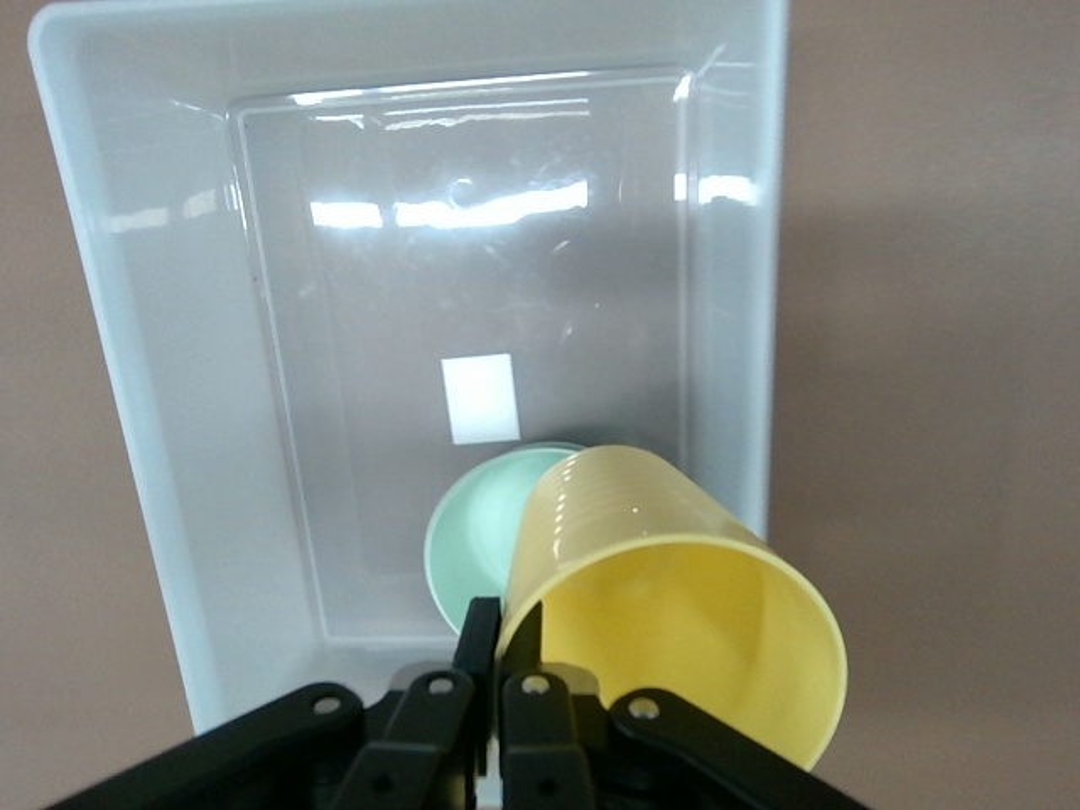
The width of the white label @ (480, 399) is 3.6 centimeters.
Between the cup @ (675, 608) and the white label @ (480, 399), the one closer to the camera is the cup.
